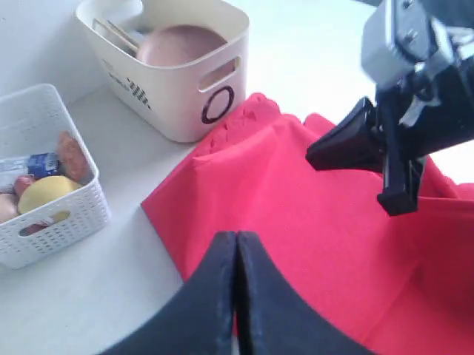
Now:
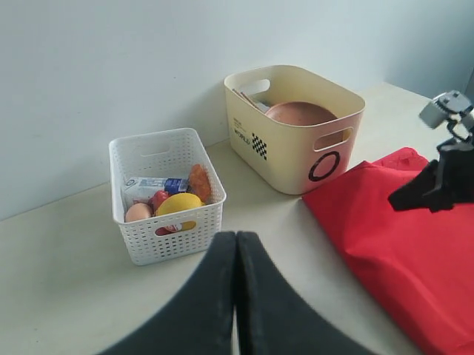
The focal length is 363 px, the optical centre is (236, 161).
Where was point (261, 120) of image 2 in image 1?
[131, 64]
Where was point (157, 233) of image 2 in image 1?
[23, 234]
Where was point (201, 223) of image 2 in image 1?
[76, 209]
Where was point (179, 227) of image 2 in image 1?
[50, 220]
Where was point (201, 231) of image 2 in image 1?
[81, 216]
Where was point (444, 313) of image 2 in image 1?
[345, 242]
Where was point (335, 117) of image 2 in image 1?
[222, 41]
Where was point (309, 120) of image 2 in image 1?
[195, 48]
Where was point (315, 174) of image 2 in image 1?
[209, 116]
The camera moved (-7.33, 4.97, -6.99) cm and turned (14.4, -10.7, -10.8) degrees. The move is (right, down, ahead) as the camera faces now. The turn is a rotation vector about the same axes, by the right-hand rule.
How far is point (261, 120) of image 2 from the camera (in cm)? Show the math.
In image 1: (131, 64)
Lens distortion: small
With the camera's turn undone = (131, 64) rotated by (-14.4, 10.7, 10.8) degrees = (214, 148)
Parallax in x = 214 - 261 = -47 px
Pixels from centre = 214 - 236 = -22 px
Depth = (focal length * move right - pixels from centre * move ahead) / parallax = (363 * (-7.33) - (-22) * (-6.99)) / (-47) = (-2660.79 - 153.78) / (-47) = -2814.57 / (-47) = 59.9 cm
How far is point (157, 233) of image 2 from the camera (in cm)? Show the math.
In image 1: (23, 234)
Lens distortion: small
With the camera's turn undone = (23, 234) rotated by (-14.4, 10.7, 10.8) degrees = (77, 288)
Parallax in x = 77 - 157 = -80 px
Pixels from centre = 77 - 236 = -159 px
Depth = (focal length * move right - pixels from centre * move ahead) / parallax = (363 * (-7.33) - (-159) * (-6.99)) / (-80) = (-2660.79 - 1111.41) / (-80) = -3772.2 / (-80) = 47.2 cm
